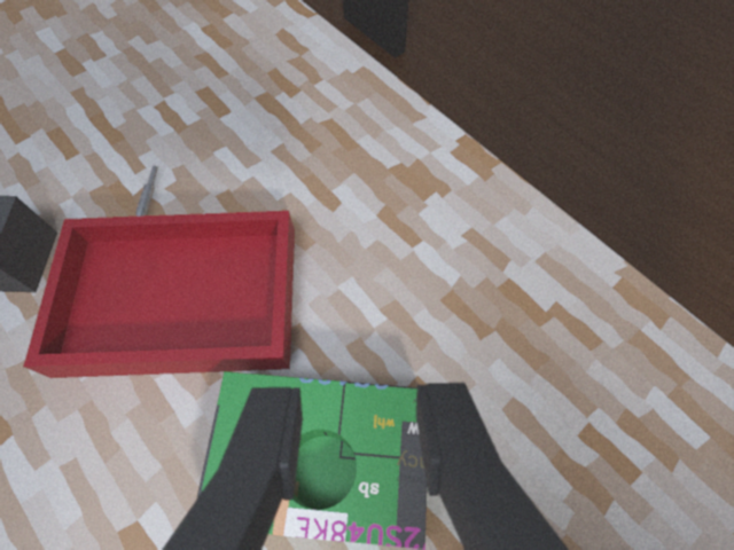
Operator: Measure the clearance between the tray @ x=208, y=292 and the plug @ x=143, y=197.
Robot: 11 mm
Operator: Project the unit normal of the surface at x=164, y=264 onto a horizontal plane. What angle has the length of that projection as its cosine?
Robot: 90 deg
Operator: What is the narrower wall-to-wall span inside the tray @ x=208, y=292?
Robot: 83 mm
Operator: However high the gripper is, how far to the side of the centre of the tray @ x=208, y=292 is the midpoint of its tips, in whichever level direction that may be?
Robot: 156 mm
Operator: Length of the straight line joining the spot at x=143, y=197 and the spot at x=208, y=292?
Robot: 91 mm
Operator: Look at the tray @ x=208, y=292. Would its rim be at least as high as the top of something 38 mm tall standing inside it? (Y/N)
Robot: N
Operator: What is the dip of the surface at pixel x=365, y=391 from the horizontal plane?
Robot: 0 deg
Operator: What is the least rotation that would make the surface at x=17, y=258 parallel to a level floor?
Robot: 90 deg
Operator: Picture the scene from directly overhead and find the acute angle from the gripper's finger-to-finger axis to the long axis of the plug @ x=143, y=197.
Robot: 85 deg
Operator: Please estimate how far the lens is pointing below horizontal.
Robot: 64 deg
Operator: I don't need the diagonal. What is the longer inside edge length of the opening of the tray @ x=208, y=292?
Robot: 130 mm
